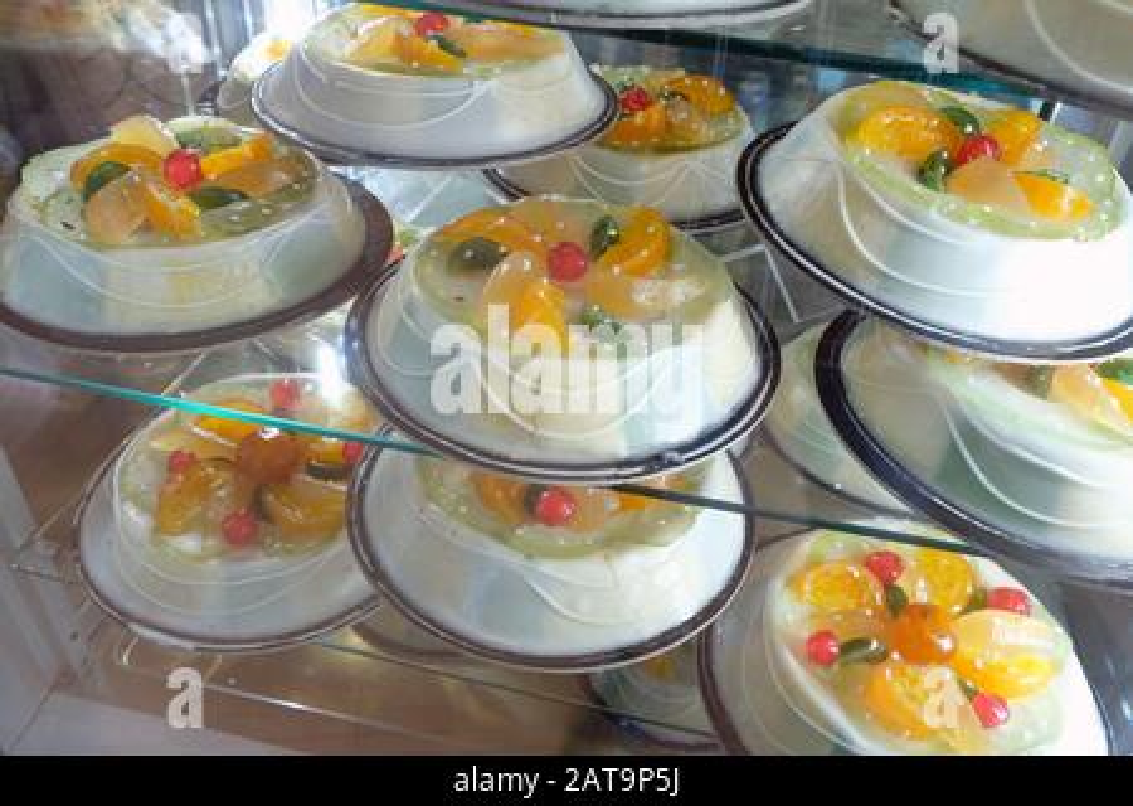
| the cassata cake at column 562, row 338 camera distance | 929 millimetres |
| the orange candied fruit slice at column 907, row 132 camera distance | 943 millimetres |
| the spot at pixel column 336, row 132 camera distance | 1030 millimetres |
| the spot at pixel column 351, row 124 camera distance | 1024 millimetres |
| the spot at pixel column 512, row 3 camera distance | 866 millimetres |
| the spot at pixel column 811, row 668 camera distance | 1043 millimetres |
